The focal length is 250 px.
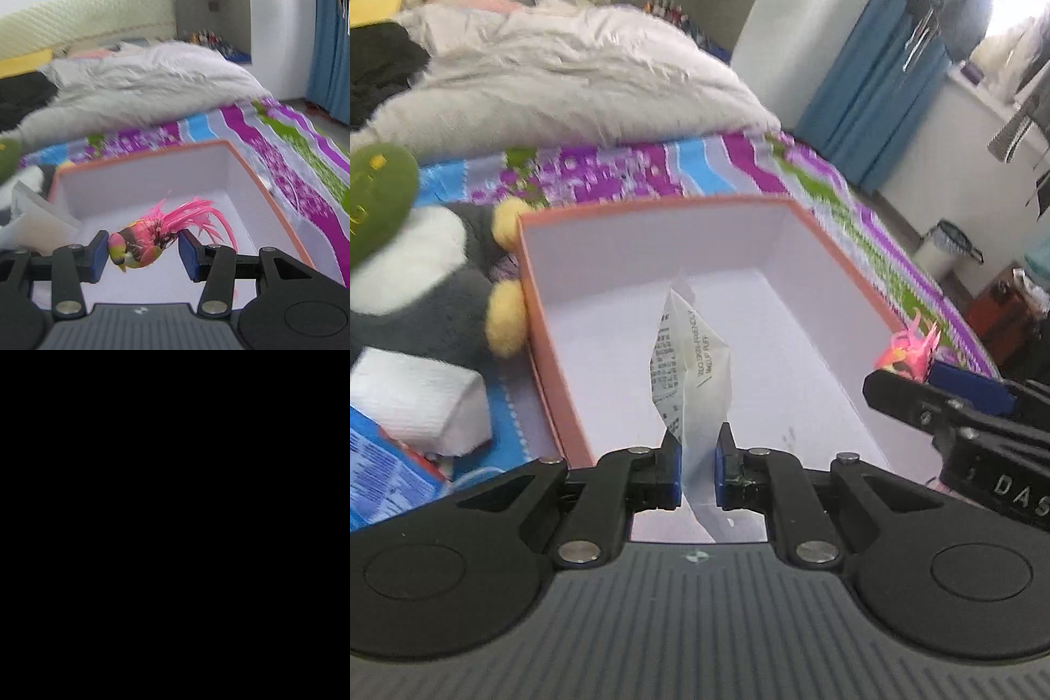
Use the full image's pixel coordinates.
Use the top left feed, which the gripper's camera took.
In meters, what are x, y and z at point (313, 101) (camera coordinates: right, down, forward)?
(1.323, -0.676, 2.012)

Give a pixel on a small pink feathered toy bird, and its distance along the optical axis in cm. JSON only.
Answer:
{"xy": [148, 241], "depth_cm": 13.5}

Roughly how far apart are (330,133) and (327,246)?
5.726ft

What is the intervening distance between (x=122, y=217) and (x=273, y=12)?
6.049 feet

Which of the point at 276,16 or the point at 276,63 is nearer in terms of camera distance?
the point at 276,16

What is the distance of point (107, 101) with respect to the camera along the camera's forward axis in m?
0.662

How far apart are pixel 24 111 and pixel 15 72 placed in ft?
3.388

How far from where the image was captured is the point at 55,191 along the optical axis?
1.170ft

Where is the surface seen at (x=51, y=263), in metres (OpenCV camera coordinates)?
(-0.045, 0.033, 0.080)

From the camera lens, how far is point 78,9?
141.6cm

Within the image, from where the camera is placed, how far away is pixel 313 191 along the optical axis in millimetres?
464

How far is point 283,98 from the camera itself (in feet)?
6.530

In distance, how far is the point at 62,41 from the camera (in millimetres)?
1501

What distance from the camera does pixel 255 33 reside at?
153.5 cm

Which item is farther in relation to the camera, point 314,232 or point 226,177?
point 226,177

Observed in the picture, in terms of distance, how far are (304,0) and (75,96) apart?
1951 millimetres

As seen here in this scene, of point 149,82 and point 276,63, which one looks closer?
point 149,82

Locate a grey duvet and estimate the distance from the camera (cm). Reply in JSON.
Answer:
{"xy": [132, 86], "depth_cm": 83.1}

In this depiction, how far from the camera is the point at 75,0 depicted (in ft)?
4.497
